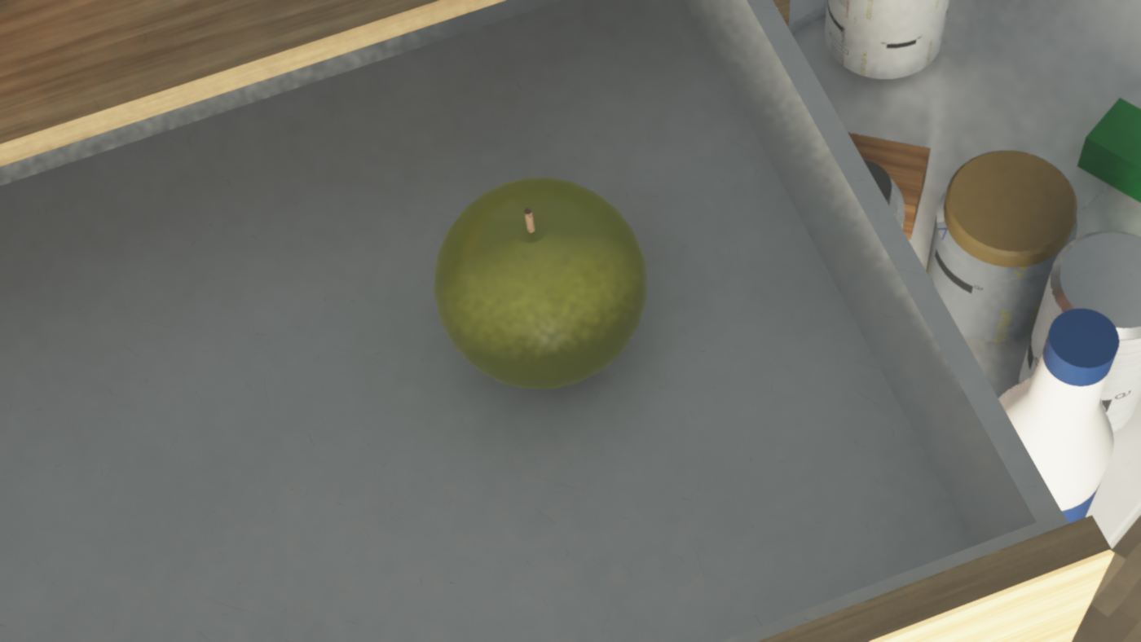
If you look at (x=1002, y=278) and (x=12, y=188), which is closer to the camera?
(x=12, y=188)

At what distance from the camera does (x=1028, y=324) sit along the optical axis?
998mm

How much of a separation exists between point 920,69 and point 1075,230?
0.195 meters

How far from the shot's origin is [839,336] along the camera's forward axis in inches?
23.18

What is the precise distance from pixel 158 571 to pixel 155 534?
0.014 meters

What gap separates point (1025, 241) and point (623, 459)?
0.440m

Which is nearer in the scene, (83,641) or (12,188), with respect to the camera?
(83,641)

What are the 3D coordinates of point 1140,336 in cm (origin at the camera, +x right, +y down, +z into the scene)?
(28.8, 0.8, 87.8)

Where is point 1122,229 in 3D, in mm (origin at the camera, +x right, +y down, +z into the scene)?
(333, -55, 1049)

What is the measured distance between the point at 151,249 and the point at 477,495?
158 mm

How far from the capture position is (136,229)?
0.634 metres

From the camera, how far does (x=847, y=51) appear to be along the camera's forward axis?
1.104 metres

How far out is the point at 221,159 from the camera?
2.123 feet

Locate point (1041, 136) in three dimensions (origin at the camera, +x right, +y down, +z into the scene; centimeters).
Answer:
(29.5, -11.5, 108.6)

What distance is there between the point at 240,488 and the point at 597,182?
16.8 centimetres

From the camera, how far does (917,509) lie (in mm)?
554

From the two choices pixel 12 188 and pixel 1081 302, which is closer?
pixel 12 188

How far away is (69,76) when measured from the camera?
1.826 ft

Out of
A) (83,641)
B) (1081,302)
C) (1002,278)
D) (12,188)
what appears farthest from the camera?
(1002,278)

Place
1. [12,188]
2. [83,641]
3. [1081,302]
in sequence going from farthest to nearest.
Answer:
1. [1081,302]
2. [12,188]
3. [83,641]

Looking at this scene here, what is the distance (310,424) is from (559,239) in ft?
0.373

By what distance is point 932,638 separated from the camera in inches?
18.40

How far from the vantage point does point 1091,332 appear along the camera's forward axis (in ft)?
2.473
